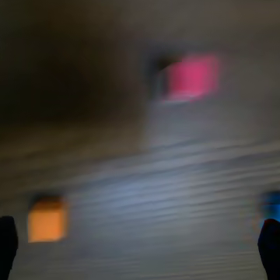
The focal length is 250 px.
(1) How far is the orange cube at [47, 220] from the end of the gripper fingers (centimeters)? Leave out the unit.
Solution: 14
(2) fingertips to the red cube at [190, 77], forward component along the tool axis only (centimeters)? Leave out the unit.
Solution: 12
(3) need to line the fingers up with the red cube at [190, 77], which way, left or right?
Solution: right
